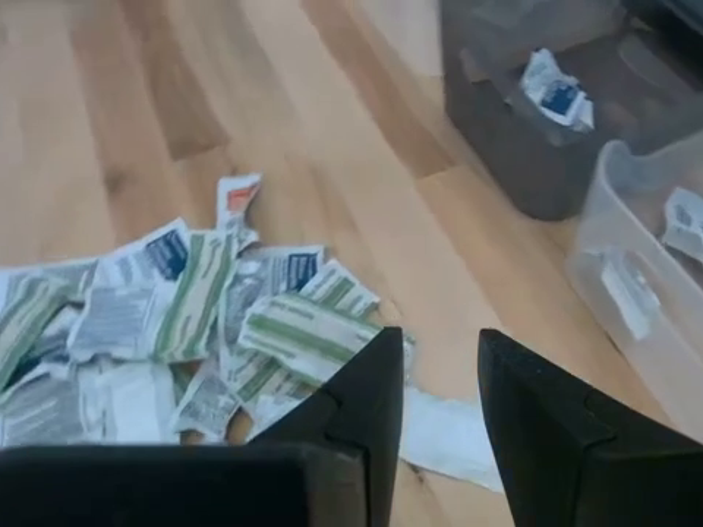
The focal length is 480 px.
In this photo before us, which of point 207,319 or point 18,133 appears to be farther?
point 18,133

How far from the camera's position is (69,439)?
0.741 ft

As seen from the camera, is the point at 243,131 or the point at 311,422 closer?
the point at 311,422

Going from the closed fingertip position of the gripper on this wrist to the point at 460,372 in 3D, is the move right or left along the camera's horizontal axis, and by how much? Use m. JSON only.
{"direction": "right", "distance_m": 0.033}

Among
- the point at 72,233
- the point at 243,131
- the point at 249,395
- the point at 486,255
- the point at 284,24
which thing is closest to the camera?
the point at 249,395

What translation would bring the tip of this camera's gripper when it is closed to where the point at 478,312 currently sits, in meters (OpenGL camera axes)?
(0.046, -0.007, -0.137)

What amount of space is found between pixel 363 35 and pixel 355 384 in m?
0.347

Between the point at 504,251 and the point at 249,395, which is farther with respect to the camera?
the point at 504,251

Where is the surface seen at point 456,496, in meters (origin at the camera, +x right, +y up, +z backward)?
(0.046, -0.103, -0.204)

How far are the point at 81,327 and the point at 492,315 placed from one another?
211 mm

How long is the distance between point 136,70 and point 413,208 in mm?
238

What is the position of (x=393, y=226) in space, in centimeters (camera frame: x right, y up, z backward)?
(2.5, 2.2, -27.7)

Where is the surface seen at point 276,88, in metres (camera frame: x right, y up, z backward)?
(-0.053, 0.124, -0.343)

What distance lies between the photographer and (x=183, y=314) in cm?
25.0

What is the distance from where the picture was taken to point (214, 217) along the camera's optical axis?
292 millimetres

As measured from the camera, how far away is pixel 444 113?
0.317 meters

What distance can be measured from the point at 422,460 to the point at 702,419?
119 mm

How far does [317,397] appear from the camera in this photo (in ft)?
0.237

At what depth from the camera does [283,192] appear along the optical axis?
0.972 ft

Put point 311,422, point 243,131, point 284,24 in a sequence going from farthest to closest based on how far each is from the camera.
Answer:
point 284,24
point 243,131
point 311,422

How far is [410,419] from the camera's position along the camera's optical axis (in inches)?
8.69

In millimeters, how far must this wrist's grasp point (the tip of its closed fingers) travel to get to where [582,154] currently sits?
144

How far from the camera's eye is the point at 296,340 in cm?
23.4

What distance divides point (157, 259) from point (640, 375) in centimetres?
26.2

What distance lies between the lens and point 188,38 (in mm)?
378

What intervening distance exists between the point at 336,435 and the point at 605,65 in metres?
0.360

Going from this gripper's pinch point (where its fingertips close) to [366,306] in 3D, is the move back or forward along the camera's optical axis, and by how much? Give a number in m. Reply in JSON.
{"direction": "forward", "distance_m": 0.139}
